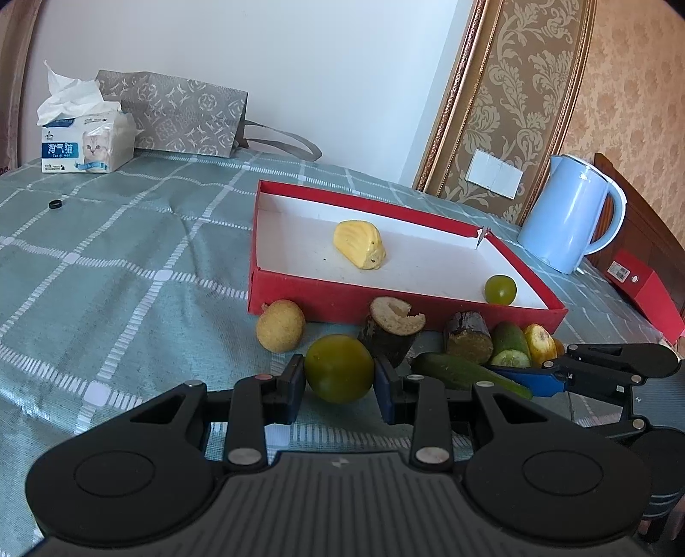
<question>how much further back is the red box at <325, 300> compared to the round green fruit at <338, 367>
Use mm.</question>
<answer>66</answer>
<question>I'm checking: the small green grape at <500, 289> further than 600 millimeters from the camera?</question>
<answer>No</answer>
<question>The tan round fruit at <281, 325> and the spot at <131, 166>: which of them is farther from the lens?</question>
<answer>spot at <131, 166></answer>
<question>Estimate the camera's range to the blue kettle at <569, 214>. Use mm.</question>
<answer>515</answer>
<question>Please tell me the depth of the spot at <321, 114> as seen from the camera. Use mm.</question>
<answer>726</answer>
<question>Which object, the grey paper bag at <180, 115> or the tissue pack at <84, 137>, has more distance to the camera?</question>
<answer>grey paper bag</answer>
